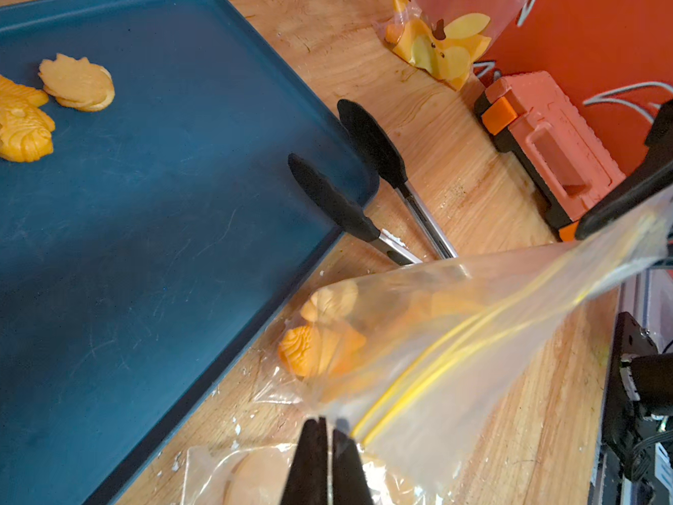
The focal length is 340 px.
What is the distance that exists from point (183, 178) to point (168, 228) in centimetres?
4.0

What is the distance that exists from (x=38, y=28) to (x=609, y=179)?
68.4cm

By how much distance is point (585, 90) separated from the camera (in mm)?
557

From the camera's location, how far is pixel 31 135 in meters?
0.197

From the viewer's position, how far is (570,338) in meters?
0.413

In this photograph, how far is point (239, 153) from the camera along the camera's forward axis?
281mm

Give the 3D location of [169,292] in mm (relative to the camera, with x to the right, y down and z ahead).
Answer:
(-107, 24, 217)

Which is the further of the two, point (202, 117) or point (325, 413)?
point (202, 117)

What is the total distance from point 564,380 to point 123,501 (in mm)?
411

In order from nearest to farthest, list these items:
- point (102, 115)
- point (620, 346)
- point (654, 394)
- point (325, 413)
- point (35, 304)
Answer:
point (325, 413) → point (35, 304) → point (102, 115) → point (654, 394) → point (620, 346)

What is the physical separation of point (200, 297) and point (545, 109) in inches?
20.50

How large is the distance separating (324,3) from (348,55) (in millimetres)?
82

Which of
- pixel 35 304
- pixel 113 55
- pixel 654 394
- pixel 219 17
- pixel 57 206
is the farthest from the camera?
pixel 654 394

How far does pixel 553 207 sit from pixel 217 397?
470 mm

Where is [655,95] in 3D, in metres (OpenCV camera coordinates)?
(0.478, -0.220, 0.511)

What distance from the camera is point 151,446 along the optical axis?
0.608 ft

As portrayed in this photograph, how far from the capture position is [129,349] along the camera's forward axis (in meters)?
0.196

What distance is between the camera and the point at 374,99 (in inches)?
15.80

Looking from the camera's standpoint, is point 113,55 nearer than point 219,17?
Yes

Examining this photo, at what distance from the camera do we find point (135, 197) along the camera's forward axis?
0.229 m

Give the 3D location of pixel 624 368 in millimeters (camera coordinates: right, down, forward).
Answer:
(349, 132, 424)

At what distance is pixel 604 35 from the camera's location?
508 mm
